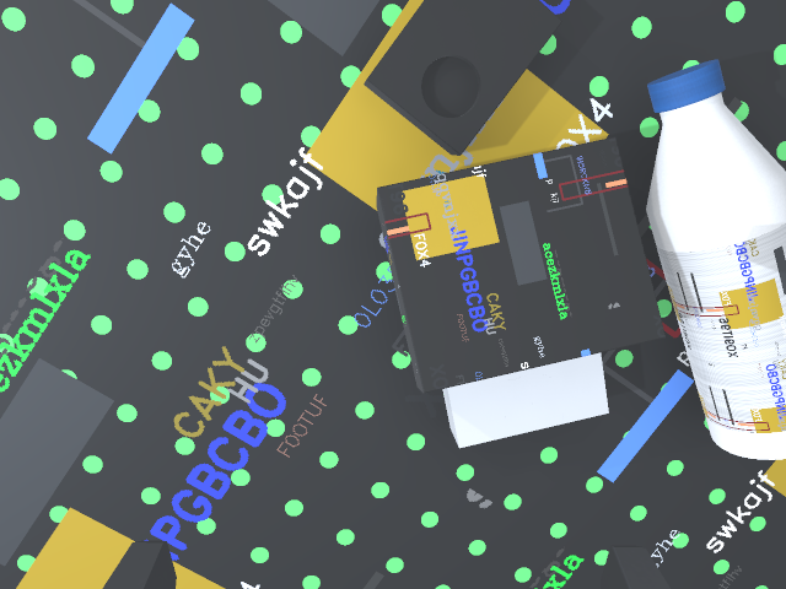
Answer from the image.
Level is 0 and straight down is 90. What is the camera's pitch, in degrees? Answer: Approx. 76 degrees
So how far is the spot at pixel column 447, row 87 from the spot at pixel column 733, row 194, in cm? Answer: Approx. 13 cm
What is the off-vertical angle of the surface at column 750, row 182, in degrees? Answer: Approx. 65 degrees
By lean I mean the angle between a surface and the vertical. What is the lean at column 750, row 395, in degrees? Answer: Approx. 50 degrees
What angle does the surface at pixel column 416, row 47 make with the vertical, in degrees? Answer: Approx. 90 degrees
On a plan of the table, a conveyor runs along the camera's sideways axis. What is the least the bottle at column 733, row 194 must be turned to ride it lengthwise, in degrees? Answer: Approx. 69 degrees
